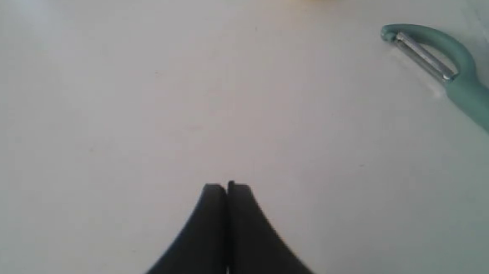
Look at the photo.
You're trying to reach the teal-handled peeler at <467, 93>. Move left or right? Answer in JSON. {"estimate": "right"}
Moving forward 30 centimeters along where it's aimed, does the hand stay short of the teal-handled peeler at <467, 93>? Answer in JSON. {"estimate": false}
